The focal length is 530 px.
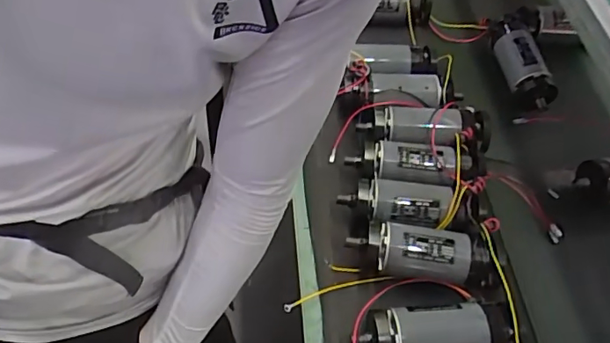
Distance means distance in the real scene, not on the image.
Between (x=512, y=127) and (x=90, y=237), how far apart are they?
0.77 m

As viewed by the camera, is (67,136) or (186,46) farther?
(67,136)

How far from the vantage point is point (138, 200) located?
1.492 feet

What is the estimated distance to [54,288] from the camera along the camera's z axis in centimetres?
45.7

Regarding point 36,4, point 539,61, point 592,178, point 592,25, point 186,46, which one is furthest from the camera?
point 539,61

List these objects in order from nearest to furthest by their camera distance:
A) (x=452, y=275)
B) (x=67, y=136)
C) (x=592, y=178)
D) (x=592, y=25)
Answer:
1. (x=67, y=136)
2. (x=592, y=25)
3. (x=452, y=275)
4. (x=592, y=178)

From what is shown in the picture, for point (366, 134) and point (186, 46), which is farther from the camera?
point (366, 134)

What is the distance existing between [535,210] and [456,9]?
493 mm

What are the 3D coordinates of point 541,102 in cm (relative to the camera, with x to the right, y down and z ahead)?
(43.0, -12.5, 95.6)

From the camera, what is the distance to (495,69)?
100.2cm

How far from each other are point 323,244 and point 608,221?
45.3cm

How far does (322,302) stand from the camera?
77.6 cm

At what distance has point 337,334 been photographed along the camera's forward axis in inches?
29.52

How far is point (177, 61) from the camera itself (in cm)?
30.1

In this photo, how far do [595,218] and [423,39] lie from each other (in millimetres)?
441

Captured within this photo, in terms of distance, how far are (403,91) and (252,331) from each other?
0.80 meters

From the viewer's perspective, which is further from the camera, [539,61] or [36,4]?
[539,61]

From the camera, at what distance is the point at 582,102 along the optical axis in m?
0.95

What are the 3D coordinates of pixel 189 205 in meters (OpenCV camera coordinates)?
(-0.111, 0.032, 0.505)

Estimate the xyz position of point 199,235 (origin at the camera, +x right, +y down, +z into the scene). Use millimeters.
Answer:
(-97, 59, 486)

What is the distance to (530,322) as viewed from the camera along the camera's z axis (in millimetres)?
757

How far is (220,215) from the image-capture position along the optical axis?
473mm

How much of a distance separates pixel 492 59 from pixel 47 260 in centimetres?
86.4
